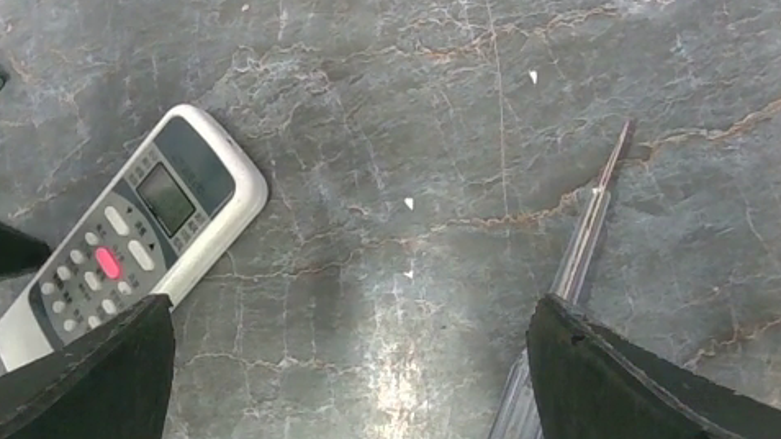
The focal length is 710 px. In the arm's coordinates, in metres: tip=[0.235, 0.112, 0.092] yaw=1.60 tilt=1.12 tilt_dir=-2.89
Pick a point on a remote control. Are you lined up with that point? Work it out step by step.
Remote control: at (135, 235)
Spot straight below the gripper: (465, 325)
Offset right in the image ≈ -0.127 m
Offset up in the image ≈ 0.038 m
Image right, in the arm's axes = (cos(yaw), sin(yaw)) = (cos(1.60), sin(1.60)) = (-0.029, 1.000)
Image up, in the arm's axes = (-sin(yaw), cos(yaw)) = (-1.000, -0.029)
Move = offset right * image right + offset up * image up = -0.127 * (-0.029, 1.000) + 0.038 * (-1.000, -0.029) = (-0.034, -0.128) m
Goal = tip + move = (0.235, 0.112) + (-0.034, -0.128) = (0.201, -0.016) m
Distance to move = sqrt((-0.034)^2 + (-0.128)^2) = 0.132 m
Lined up (within 0.02 m)? 0.132 >= 0.02, so no
